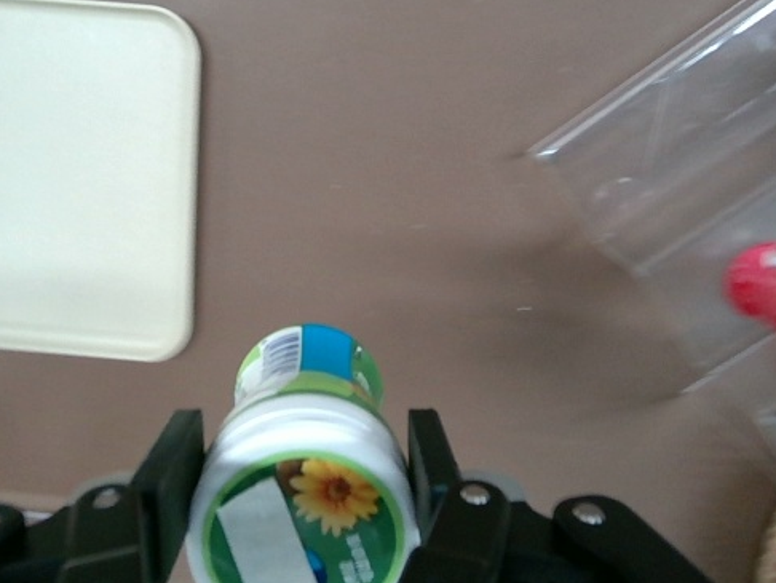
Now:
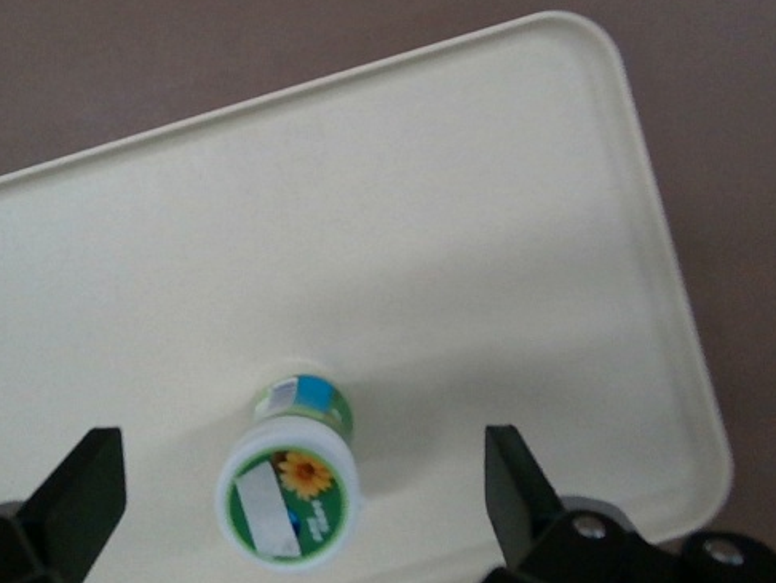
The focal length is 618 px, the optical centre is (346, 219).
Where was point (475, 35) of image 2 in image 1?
[114, 4]
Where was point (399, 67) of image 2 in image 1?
[64, 6]
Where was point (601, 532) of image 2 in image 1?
on the gripper
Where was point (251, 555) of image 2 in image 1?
out of view
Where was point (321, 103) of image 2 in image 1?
[6, 9]
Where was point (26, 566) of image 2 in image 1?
on the gripper
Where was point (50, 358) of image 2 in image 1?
out of view
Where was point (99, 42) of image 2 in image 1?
out of view
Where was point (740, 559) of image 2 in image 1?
on the gripper
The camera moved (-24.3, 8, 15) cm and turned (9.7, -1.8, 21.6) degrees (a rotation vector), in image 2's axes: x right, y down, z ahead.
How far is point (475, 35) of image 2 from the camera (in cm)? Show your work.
Same point in image 1: (114, 4)
Lens distortion: small
Without the rotation = (114, 4) rotated by (-9.7, 1.8, -21.6) degrees = (101, 206)
Disparity in x = 101 - 475 = -374 px
Pixels from centre = 101 - 346 = -245 px
Depth = (focal length * move right - pixels from centre * move ahead) / disparity = (618 * (-24.3) - (-245) * 15) / (-374) = (-15017.4 - (-3675)) / (-374) = -11342.4 / (-374) = 30.3 cm
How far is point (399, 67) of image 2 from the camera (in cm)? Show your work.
Same point in image 1: (64, 6)
Lens distortion: small
Without the rotation = (64, 6) rotated by (-9.7, 1.8, -21.6) degrees = (57, 226)
Disparity in x = 57 - 399 = -342 px
Pixels from centre = 57 - 346 = -289 px
Depth = (focal length * move right - pixels from centre * move ahead) / disparity = (618 * (-24.3) - (-289) * 15) / (-342) = (-15017.4 - (-4335)) / (-342) = -10682.4 / (-342) = 31.2 cm
